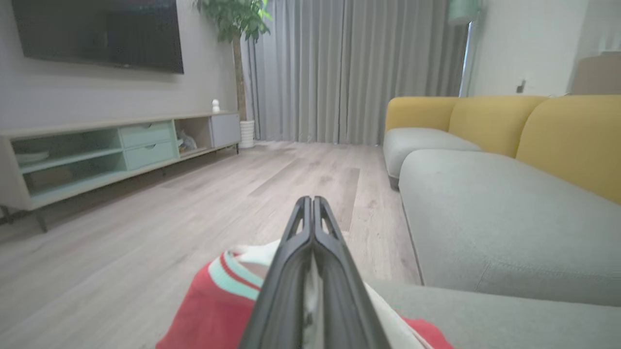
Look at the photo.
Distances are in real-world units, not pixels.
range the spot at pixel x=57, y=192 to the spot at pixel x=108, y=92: 0.88 metres
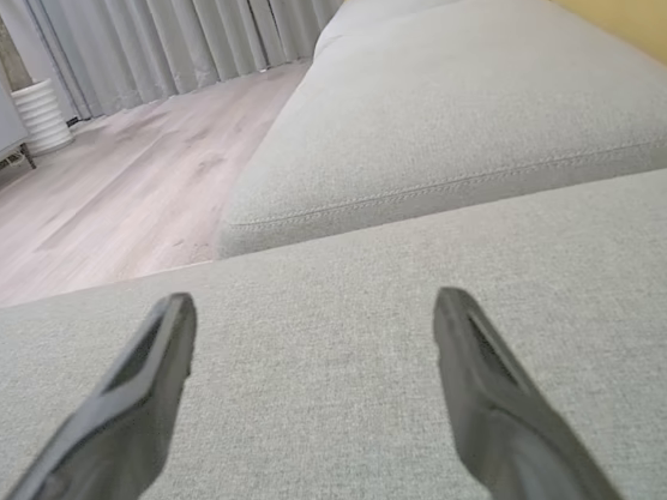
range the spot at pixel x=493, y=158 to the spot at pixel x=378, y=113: 0.20 metres
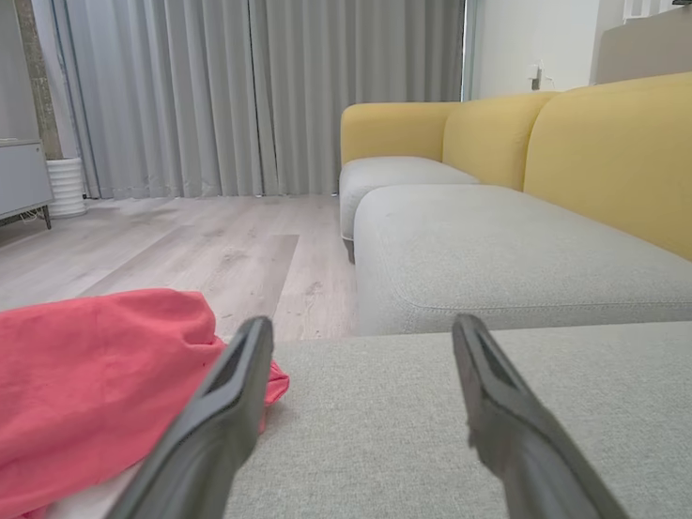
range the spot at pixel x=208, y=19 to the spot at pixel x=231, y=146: 0.88 metres
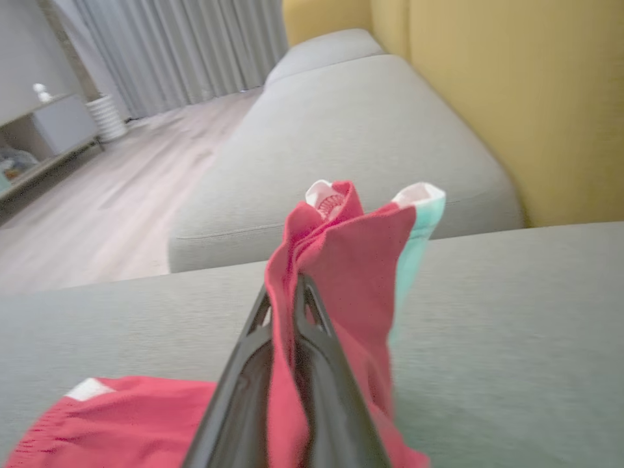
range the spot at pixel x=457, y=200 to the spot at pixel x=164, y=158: 2.02 metres
